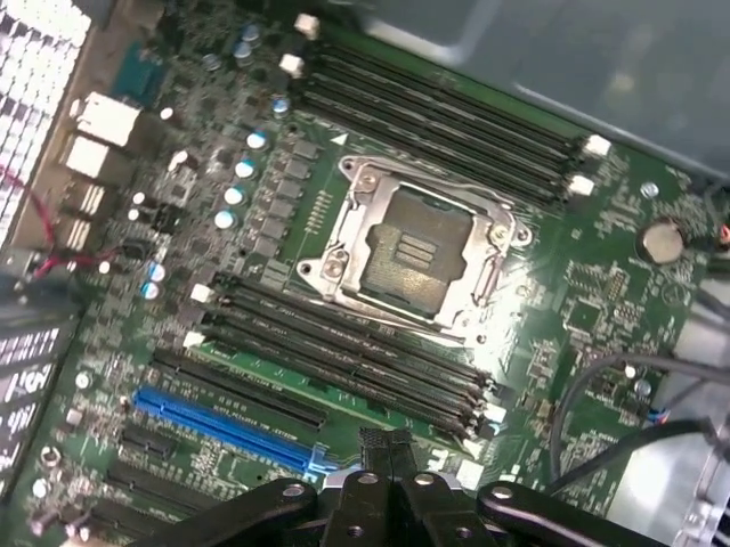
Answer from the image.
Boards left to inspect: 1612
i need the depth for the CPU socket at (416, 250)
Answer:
22.2 cm
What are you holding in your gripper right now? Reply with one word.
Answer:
Nothing
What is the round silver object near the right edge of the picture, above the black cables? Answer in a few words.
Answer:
A coin cell battery
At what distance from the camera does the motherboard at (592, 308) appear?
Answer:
22.7 cm
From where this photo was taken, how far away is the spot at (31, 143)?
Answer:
17.8 cm
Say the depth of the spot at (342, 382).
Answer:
22.4 cm
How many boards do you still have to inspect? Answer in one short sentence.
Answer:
There are 1612 boards left to inspect.
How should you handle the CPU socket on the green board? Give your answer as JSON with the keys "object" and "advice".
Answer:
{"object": "CPU socket", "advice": "Avoid touching the middle and do not press hard; work only by the metal frame or levers."}
